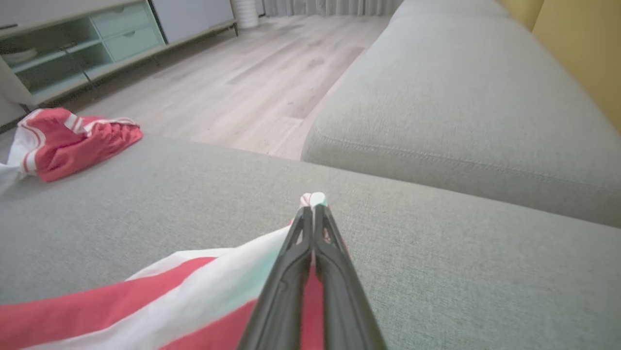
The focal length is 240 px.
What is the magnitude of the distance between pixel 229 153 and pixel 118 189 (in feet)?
0.502

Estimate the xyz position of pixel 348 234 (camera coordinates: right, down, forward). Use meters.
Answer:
(0.035, 0.038, 0.225)

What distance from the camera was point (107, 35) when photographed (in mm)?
1523

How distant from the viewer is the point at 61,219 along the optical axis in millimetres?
275

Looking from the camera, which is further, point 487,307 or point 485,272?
point 485,272

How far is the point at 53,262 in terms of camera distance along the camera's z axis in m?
0.229

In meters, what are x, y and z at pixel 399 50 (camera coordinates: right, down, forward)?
(0.246, -0.404, 0.659)

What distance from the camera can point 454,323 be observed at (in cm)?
16.4

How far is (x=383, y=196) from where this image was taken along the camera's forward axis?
0.897 ft

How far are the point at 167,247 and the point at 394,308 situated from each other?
211 millimetres

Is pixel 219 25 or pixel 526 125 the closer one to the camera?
pixel 526 125

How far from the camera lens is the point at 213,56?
6.998ft

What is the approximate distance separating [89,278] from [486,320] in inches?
13.08

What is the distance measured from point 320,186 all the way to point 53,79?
214.9 centimetres

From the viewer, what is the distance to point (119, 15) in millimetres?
1547

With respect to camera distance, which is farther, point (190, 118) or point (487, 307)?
point (190, 118)

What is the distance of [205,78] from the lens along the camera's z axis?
172.2 cm
